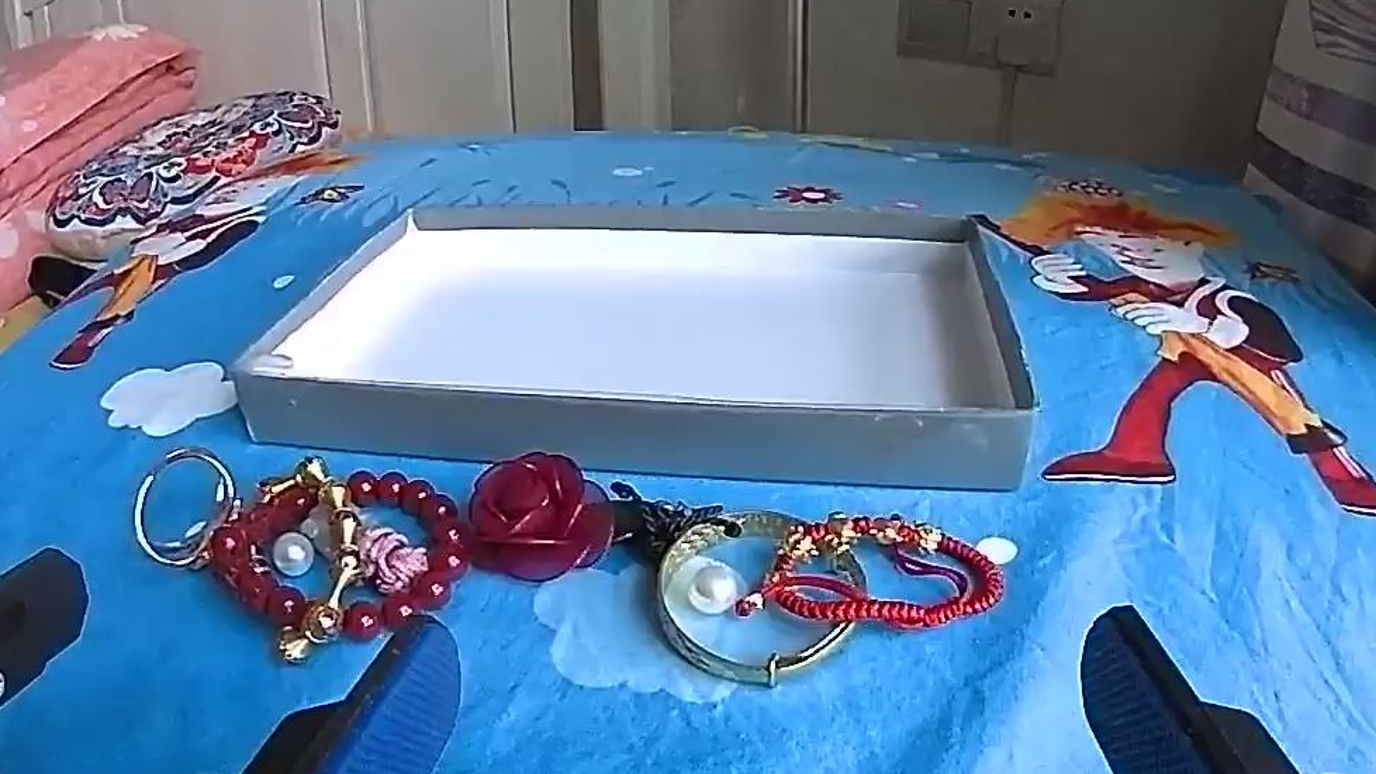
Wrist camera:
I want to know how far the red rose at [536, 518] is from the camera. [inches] The distance between the lens and the red rose at [536, 518] is 9.5 inches.
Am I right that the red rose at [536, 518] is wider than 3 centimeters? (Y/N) Y
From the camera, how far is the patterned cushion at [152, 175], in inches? From the viewpoint of this photo, the patterned cushion at [152, 175] is 27.8 inches away.
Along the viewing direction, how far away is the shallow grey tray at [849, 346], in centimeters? The camera is separated from the shallow grey tray at [849, 346] by 36.2 centimeters.
